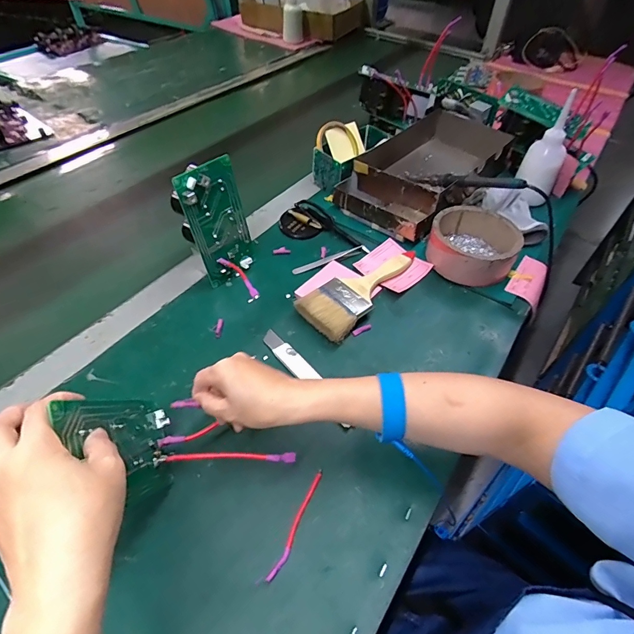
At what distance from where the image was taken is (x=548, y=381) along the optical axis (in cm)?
108.6

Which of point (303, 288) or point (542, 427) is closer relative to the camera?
point (542, 427)

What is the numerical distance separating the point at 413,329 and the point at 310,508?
24.3 centimetres

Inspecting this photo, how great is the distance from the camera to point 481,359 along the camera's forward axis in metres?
0.459

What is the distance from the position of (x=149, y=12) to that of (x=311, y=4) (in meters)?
0.731

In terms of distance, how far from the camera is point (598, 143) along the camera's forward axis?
895mm

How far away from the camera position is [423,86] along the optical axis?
28.85 inches

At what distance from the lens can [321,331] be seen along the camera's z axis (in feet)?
1.540

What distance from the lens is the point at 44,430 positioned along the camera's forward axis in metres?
0.223

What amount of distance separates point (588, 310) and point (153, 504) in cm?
131.0

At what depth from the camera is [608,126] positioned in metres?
0.890

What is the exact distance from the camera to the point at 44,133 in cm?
80.6

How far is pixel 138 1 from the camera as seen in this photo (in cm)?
150.3

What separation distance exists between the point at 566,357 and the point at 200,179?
1069mm

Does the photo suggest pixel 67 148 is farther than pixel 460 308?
Yes

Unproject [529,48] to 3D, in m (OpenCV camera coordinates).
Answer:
(0.618, -0.781, 1.100)

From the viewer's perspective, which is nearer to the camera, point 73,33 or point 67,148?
point 67,148

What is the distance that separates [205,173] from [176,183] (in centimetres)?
3.5

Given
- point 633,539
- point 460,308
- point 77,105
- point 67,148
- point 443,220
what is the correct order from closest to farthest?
point 633,539 → point 460,308 → point 443,220 → point 67,148 → point 77,105

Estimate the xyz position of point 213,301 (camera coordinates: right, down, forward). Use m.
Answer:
(-0.136, -0.021, 0.511)

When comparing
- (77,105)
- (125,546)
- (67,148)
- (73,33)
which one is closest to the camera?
(125,546)

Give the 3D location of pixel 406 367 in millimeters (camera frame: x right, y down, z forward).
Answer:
(106, 60, 454)

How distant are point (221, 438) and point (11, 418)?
0.600 ft
